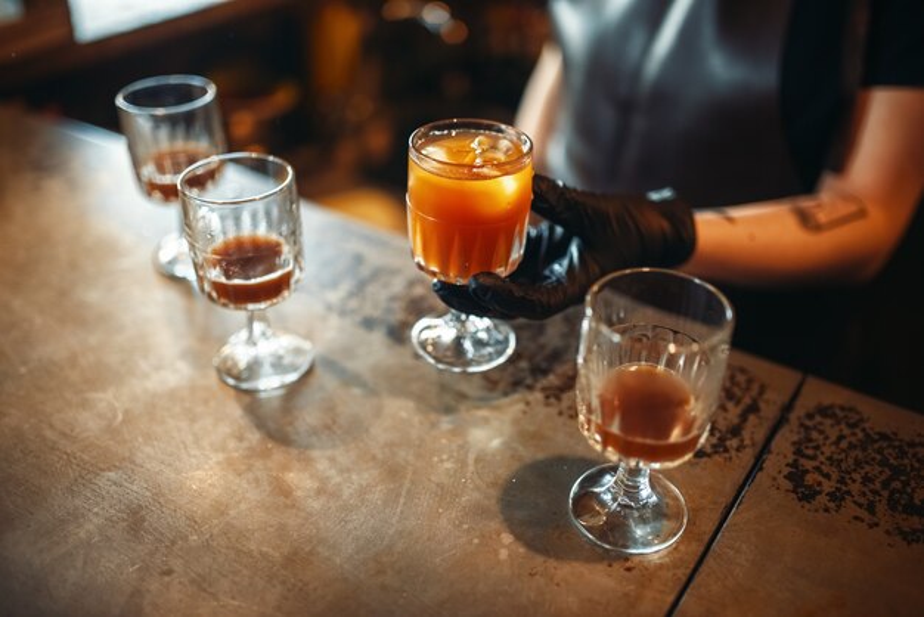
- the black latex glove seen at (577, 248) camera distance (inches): 32.2
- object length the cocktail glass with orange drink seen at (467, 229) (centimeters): 14.8
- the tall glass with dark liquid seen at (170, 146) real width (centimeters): 6.7
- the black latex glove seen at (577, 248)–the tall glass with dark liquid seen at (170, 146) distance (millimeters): 296
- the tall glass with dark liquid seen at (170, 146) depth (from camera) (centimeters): 90.0
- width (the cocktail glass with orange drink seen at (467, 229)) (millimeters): 70
